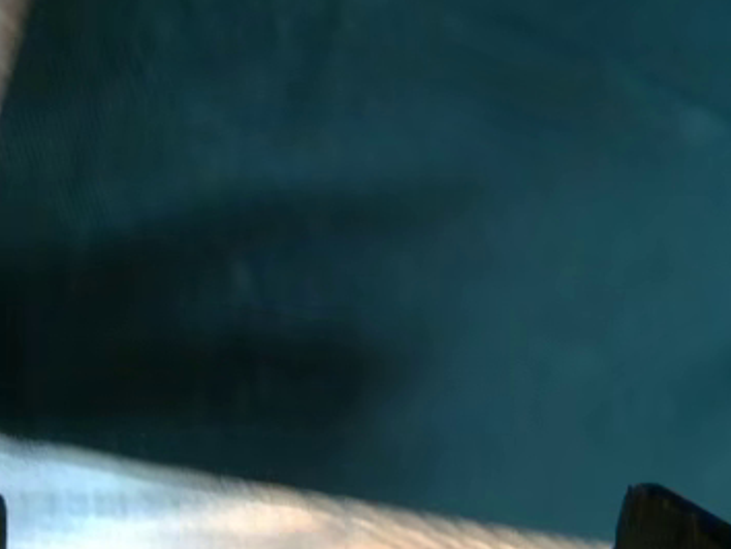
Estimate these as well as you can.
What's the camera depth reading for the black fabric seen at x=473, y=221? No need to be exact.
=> 15cm
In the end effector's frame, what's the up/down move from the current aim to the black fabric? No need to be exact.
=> 2cm up
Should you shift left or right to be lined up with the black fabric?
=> right
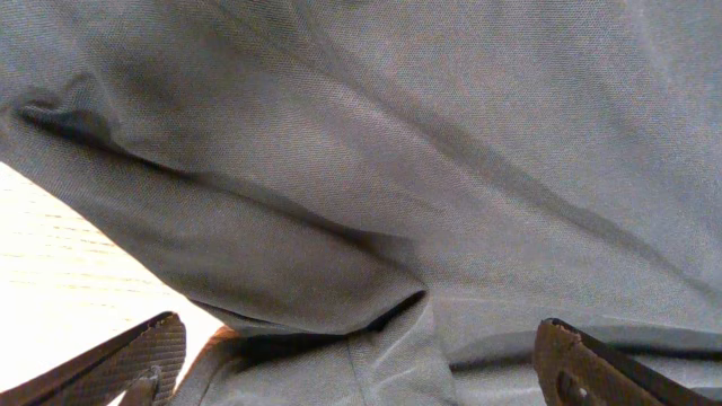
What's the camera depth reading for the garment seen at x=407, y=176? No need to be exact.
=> 17cm
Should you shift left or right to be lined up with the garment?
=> right
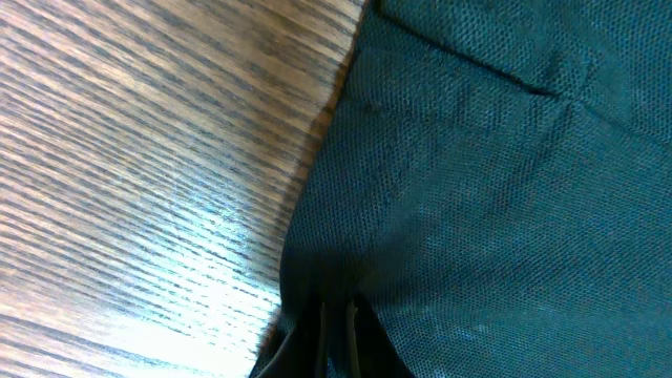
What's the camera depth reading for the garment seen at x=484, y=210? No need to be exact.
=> 9cm
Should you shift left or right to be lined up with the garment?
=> right
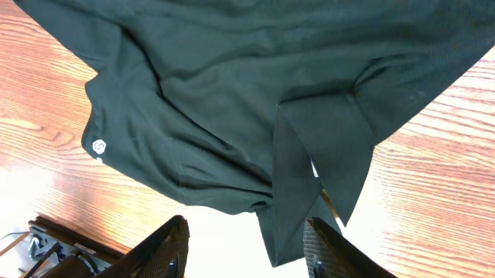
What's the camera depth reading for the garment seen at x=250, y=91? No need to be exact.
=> 27cm
